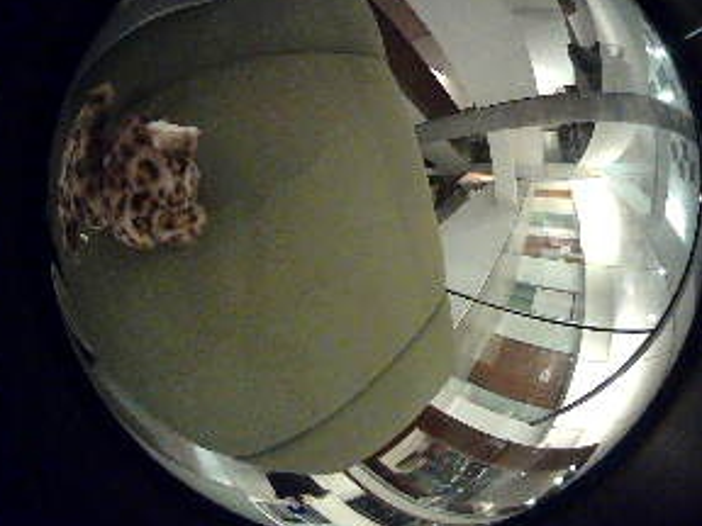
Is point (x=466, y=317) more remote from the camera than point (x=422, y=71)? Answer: no
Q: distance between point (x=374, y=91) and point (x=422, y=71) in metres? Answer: 5.99 m
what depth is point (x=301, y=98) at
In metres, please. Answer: 0.15 m
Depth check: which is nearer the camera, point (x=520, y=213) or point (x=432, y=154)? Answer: point (x=520, y=213)
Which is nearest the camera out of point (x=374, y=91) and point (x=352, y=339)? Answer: point (x=374, y=91)
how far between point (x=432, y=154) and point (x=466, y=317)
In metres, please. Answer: 5.19 m
